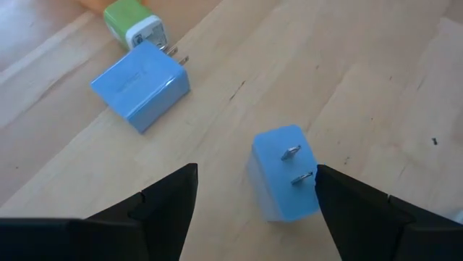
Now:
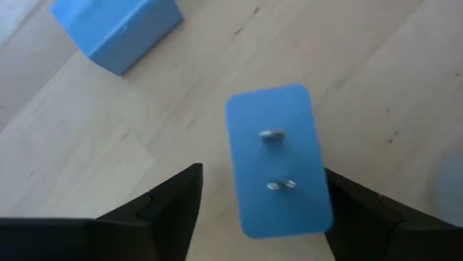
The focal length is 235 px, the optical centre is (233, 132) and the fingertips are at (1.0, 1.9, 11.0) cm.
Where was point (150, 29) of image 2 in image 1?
[169, 97]
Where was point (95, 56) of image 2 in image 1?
[130, 118]
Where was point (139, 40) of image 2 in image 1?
[160, 106]
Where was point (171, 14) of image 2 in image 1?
[184, 86]
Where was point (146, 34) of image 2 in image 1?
[166, 101]
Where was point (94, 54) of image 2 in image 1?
[130, 116]
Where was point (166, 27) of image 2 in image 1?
[179, 96]
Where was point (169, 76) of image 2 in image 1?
[182, 131]
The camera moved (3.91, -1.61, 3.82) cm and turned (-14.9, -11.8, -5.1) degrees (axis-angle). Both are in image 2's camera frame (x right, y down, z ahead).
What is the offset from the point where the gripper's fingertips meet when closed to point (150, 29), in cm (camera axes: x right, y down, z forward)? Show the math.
Match in image 1: (169, 97)
Lens distortion: small
Without the rotation = (169, 97) rotated by (14.9, 11.8, 5.1) degrees = (222, 29)
Disparity in x = 222 - 150 = 72 px
Pixels from centre = 222 - 233 = -11 px
Depth = (focal length * move right - pixels from centre * move ahead) / disparity = (235 * 3.91 - (-11) * 3.82) / 72 = (918.85 - (-42.02)) / 72 = 960.87 / 72 = 13.3 cm
Right of the camera = (x - centre x) * depth / focal length = (150 - 233) * 13.3 / 235 = -4.7 cm
Down from the camera = (y - centre y) * depth / focal length = (29 - 132) * 13.3 / 235 = -5.8 cm
From the fingertips = (right, down, depth) - fingertips = (-4.7, -5.8, 13.3) - (1.0, 1.9, 11.0) = (-5.7, -7.7, 2.3) cm
Between the fingers? no
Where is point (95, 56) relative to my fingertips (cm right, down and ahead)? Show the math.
Match in image 1: (130, 118)
Lens distortion: small
Without the rotation = (130, 118) rotated by (14.9, 11.8, 5.1) degrees = (184, 50)
Disparity in x = 184 - 95 = 89 px
Pixels from centre = 184 - 233 = -49 px
Depth = (focal length * move right - pixels from centre * move ahead) / disparity = (235 * 3.91 - (-49) * 3.82) / 89 = (918.85 - (-187.18)) / 89 = 1106.03 / 89 = 12.4 cm
Right of the camera ~ -7.4 cm
Down from the camera ~ -4.1 cm
From the fingertips = (right, down, depth) - fingertips = (-7.4, -4.1, 12.4) - (1.0, 1.9, 11.0) = (-8.4, -6.0, 1.4) cm
Between the fingers? no
